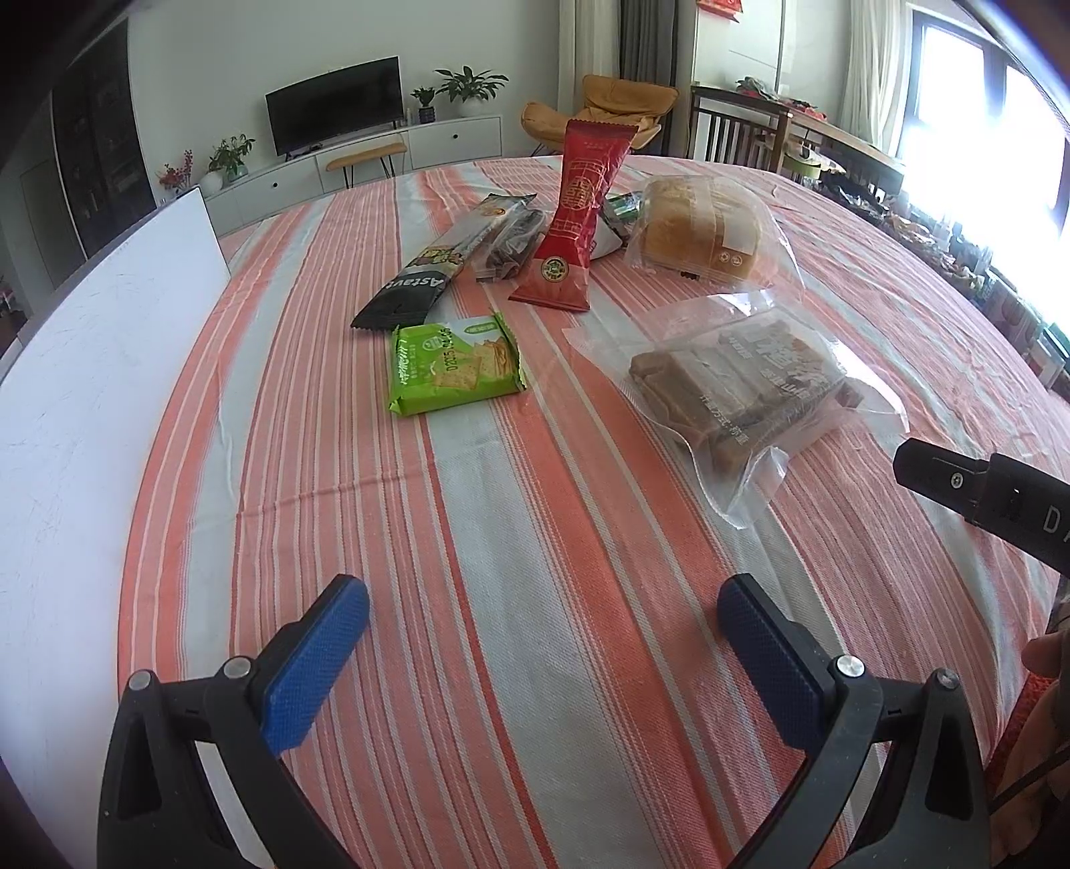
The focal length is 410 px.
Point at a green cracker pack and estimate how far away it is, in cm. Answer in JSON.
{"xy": [455, 368], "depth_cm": 15.9}
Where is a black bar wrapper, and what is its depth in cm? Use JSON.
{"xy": [428, 281], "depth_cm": 19.8}
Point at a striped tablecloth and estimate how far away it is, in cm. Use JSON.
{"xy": [535, 507], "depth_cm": 13.3}
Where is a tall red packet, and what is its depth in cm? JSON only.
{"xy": [578, 214], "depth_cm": 18.8}
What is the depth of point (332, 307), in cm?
21.5
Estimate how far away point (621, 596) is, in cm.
11.4
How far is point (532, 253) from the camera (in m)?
0.242
